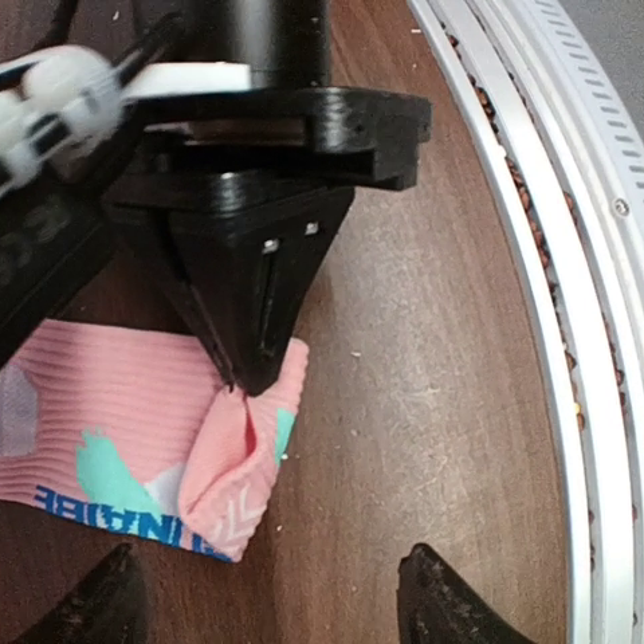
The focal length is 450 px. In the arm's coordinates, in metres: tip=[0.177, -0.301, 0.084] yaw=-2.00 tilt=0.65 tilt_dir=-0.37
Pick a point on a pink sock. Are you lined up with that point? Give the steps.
Pink sock: pixel (112, 428)
Spot straight below the gripper: (282, 514)
Gap right in the picture ~ -0.069 m
Gap up in the picture ~ 0.033 m
Picture right, in the arm's axes = (cos(yaw), sin(yaw)) = (cos(-2.00), sin(-2.00)) = (-0.416, -0.909)
Picture up, in the arm's axes = (-sin(yaw), cos(yaw)) = (0.909, -0.416)
Move = gap right * picture right + gap up * picture up = -0.069 * (-0.416, -0.909) + 0.033 * (0.909, -0.416) = (0.059, 0.049) m
Target = tip + move = (0.177, -0.301) + (0.059, 0.049) = (0.236, -0.252) m
Length of the move = sqrt(0.059**2 + 0.049**2) = 0.077 m
Lined up (within 0.02 m)? 0.077 >= 0.02, so no
